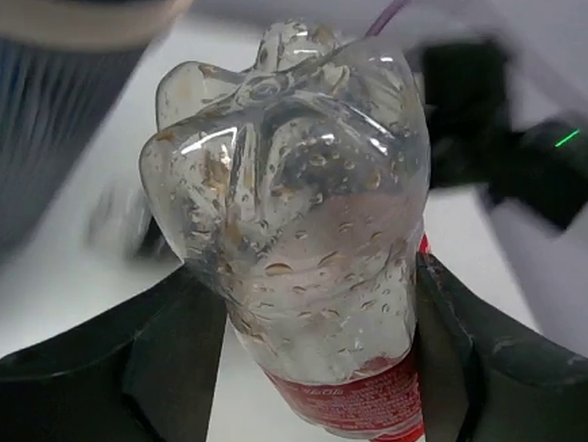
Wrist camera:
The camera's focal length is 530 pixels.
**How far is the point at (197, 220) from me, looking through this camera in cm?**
about 9.8 cm

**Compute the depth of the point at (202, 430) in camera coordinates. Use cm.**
about 12.4 cm

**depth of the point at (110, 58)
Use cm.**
about 25.1 cm

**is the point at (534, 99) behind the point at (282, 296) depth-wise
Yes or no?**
yes

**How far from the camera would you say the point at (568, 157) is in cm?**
about 34.6 cm

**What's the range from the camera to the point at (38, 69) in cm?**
about 23.9 cm

